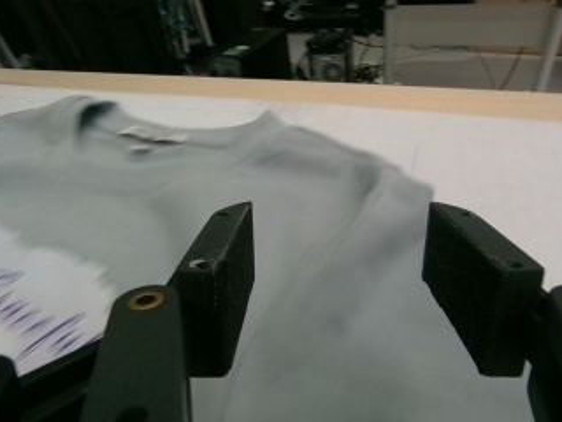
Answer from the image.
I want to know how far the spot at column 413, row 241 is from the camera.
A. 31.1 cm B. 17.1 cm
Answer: B. 17.1 cm
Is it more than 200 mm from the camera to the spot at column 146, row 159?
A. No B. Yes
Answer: B. Yes
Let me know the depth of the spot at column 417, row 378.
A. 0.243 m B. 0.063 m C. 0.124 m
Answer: C. 0.124 m
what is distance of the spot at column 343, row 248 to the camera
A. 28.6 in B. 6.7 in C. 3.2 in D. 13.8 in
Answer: B. 6.7 in
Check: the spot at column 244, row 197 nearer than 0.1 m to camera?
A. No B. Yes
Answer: A. No
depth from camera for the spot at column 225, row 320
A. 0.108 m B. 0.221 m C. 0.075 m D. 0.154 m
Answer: C. 0.075 m
